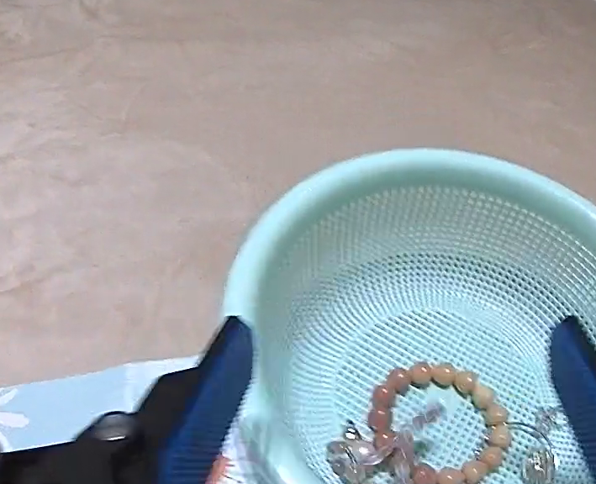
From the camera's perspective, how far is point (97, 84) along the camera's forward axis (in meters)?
0.471

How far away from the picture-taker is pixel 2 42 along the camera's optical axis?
0.562 metres

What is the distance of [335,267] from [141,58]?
37.0 centimetres

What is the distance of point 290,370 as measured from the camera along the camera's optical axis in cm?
24.3

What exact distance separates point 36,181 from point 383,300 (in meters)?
0.272

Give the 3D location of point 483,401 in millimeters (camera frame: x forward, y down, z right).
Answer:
(238, 81, 89)

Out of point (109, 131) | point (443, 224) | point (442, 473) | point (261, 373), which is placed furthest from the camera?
point (109, 131)

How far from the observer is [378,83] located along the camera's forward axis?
48.9 cm

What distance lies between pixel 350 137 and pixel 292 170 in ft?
0.226

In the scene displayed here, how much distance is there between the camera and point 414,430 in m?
0.234

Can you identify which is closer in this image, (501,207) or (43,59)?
(501,207)

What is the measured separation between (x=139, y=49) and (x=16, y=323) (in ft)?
1.205

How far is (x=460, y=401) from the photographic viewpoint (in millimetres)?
245

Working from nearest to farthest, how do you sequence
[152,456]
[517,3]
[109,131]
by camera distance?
[152,456], [109,131], [517,3]

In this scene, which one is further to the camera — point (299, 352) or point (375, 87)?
point (375, 87)

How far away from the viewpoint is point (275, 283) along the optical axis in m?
0.214

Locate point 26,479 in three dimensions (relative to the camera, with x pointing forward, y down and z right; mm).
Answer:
(80, 44, -53)

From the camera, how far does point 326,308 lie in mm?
271

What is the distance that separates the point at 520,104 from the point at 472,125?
0.081 m

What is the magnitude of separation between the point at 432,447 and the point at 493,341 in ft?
0.248

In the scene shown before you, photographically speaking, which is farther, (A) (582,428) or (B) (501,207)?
(B) (501,207)

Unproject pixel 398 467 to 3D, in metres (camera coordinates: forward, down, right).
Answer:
(0.217, 0.104, 0.042)

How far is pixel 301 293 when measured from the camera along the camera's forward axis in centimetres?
24.6
